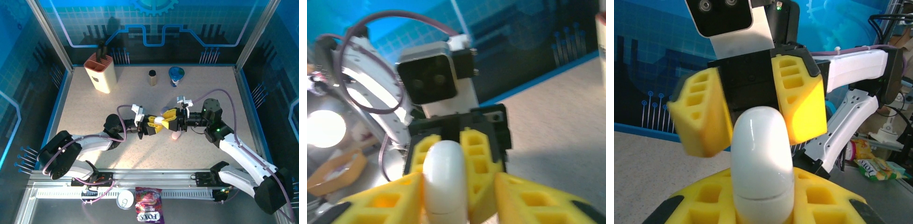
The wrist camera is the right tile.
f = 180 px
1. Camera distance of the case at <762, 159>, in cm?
about 5 cm
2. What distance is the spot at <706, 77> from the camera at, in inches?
about 5 in
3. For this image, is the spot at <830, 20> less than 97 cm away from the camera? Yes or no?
yes
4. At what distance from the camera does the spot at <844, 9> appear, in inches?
about 24 in
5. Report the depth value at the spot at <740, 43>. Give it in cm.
about 16 cm
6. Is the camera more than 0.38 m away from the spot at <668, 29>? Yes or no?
yes
